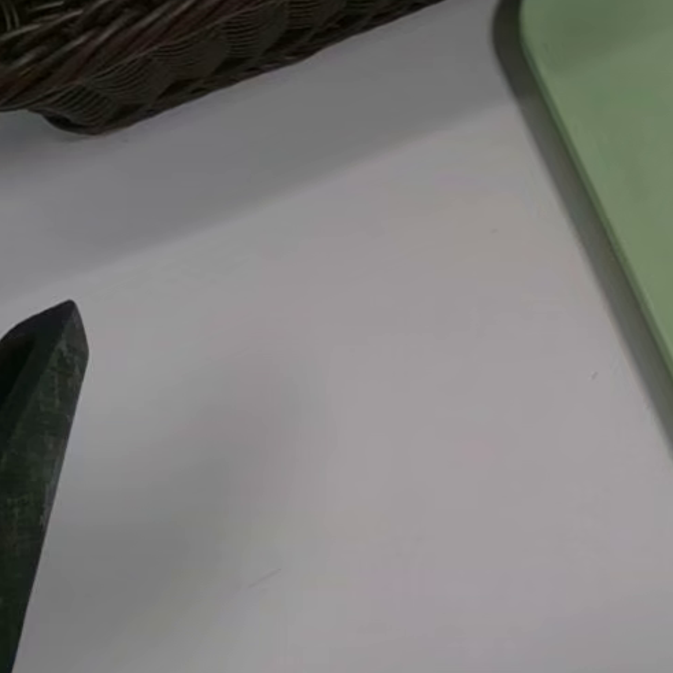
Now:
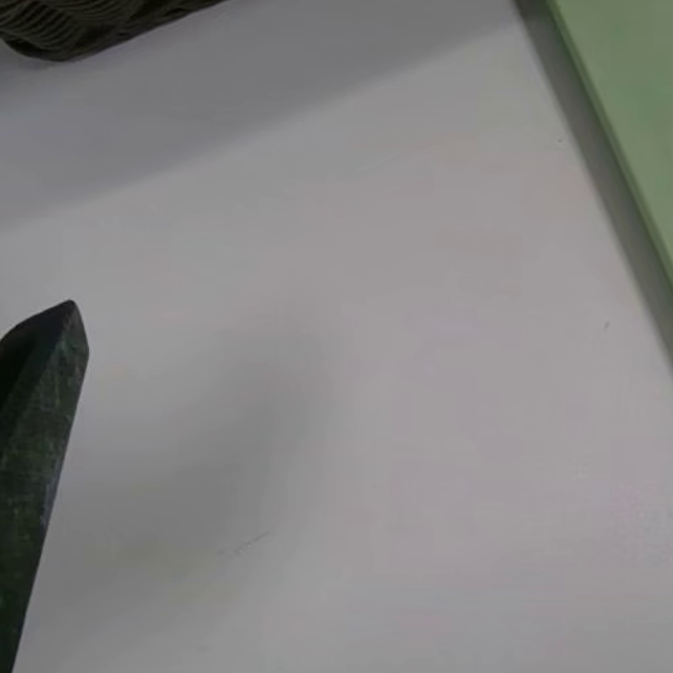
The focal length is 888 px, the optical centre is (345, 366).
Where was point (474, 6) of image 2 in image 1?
[471, 86]
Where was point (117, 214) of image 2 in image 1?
[143, 274]
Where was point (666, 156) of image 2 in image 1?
[648, 222]
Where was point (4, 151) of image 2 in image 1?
[39, 216]
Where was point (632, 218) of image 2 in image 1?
[618, 278]
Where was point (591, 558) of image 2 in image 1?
[585, 593]
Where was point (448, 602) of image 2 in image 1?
[451, 635]
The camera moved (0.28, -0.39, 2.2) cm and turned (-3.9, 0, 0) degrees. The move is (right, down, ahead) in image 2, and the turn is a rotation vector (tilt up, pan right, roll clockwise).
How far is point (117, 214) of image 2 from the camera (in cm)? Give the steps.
Same point in image 1: (143, 274)
Lens distortion: small
Without the rotation = (143, 274) rotated by (3.9, 0, 0) degrees = (141, 212)
Shift in x = 141 - 117 = 24 px
Pixels from centre = 141 - 345 = -204 px
Depth = (focal length * move right - pixels from centre * move ahead) / shift = (888 * 0.28 - (-204) * 2.2) / 24 = (248.64 - (-448.8)) / 24 = 697.44 / 24 = 29.1 cm
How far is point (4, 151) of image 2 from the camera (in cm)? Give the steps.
Same point in image 1: (39, 216)
Lens distortion: small
Without the rotation = (39, 216) rotated by (3.9, 0, 0) degrees = (35, 153)
Shift in x = 35 - 4 = 31 px
Pixels from centre = 35 - 345 = -310 px
Depth = (focal length * move right - pixels from centre * move ahead) / shift = (888 * 0.28 - (-310) * 2.2) / 31 = (248.64 - (-682)) / 31 = 930.64 / 31 = 30.0 cm
